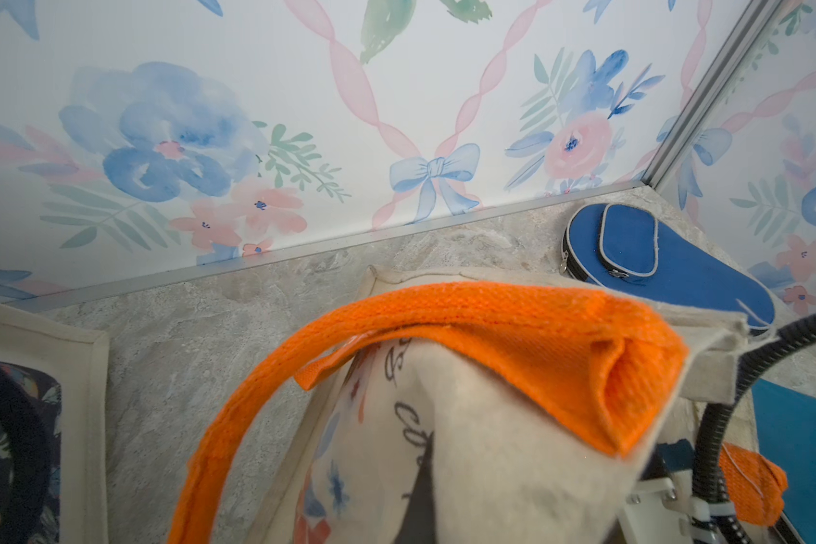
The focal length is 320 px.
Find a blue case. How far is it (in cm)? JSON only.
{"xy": [623, 252], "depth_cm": 46.5}
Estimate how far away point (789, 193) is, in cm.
51.9
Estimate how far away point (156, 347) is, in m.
0.34
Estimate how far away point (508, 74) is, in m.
0.42
